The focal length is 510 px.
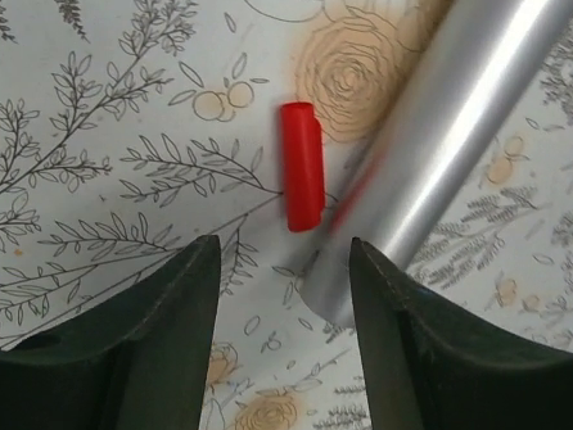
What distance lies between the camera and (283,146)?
0.162 m

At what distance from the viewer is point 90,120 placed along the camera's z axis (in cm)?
14.4

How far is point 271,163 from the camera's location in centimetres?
16.8

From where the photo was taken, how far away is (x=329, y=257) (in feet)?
0.549

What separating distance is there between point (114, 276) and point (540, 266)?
183 mm

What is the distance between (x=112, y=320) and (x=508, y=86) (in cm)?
12.6

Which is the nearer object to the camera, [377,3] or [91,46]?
[91,46]

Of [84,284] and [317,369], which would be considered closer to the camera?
[84,284]

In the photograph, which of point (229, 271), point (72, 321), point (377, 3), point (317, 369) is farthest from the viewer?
point (317, 369)

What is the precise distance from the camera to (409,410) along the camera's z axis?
0.259 feet

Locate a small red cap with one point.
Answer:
(302, 166)

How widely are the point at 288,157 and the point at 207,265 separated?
0.049 meters

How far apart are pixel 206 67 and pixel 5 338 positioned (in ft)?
0.352

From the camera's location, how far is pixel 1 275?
0.154 m

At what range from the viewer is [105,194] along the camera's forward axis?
0.154m

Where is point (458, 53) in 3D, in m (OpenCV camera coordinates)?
(0.051, -0.048, 0.146)

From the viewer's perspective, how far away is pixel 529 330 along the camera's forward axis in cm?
24.6

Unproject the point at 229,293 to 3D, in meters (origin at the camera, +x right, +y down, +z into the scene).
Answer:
(-0.020, 0.028, 0.183)
